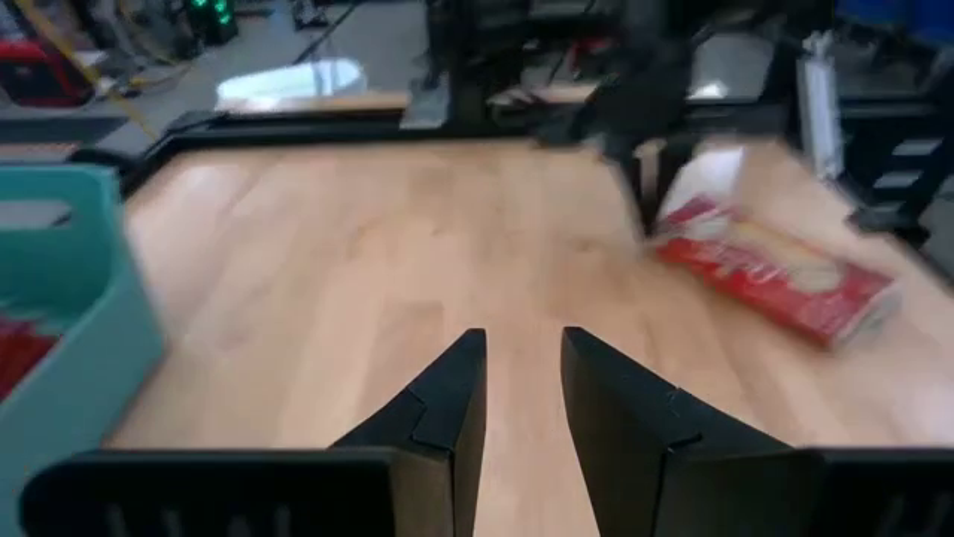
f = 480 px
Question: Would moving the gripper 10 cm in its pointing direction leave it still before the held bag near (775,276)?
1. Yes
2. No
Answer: 1

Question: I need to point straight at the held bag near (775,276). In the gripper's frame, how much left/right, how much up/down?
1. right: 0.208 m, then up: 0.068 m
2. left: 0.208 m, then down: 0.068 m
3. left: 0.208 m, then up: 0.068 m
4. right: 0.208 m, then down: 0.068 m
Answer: 4

